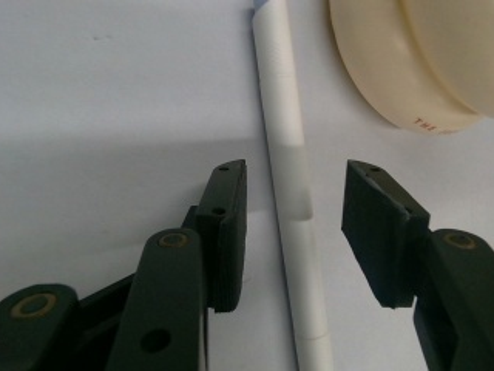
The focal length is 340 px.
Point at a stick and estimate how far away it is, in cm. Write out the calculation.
Position in the image: (290, 192)
Endpoints: (273, 188), (309, 183)
Span in pixels = √((309 − 273)² + (188 − 183)²) = 36 px
Actual span ≈ 1.2 cm
Depth = focal length × actual span ÷ span in pixels = 340 × 1.2 ÷ 36 = 11.3 cm
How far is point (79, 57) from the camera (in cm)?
8.8
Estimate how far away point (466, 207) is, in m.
0.186
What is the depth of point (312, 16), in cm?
13.0
